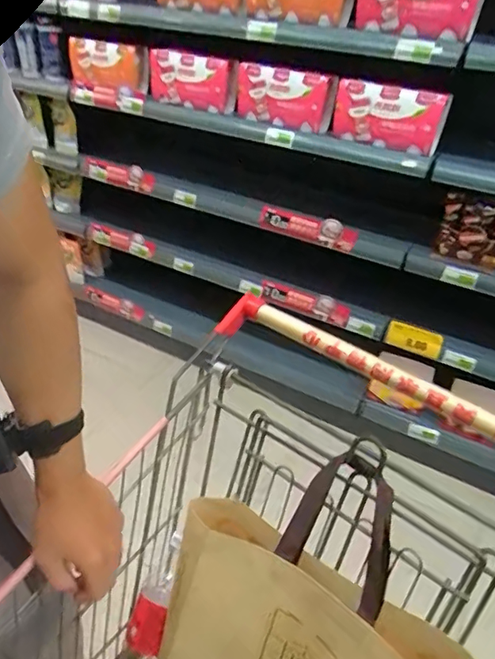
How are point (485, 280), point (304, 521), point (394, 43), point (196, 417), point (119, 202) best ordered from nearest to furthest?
point (304, 521) → point (196, 417) → point (394, 43) → point (485, 280) → point (119, 202)

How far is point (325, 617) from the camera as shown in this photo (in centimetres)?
53.6

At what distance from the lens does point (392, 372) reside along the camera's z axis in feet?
2.03

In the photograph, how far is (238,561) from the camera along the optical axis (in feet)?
1.95

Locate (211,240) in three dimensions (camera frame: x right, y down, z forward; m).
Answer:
(-0.120, -0.300, 1.726)

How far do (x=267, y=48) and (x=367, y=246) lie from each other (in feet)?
1.86

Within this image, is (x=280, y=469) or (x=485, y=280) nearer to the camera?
(x=280, y=469)

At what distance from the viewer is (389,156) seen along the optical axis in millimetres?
1301

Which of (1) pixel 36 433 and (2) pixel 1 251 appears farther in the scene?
(1) pixel 36 433

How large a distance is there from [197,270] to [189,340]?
25.8cm

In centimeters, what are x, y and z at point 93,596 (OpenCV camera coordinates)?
(-15.2, 26.4, 50.1)

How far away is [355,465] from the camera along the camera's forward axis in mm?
567

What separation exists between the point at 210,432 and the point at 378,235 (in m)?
0.87

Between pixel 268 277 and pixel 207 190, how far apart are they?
0.35 m

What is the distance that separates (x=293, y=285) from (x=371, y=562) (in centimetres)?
110.2

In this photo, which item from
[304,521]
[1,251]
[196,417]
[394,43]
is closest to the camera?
[1,251]

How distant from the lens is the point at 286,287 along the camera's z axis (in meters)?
1.57

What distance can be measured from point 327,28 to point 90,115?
0.82 meters

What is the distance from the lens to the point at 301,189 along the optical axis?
1.51 metres

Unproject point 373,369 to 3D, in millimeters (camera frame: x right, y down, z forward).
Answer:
(153, 48, 634)

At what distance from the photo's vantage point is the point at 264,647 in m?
0.59

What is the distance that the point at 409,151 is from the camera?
125.9cm
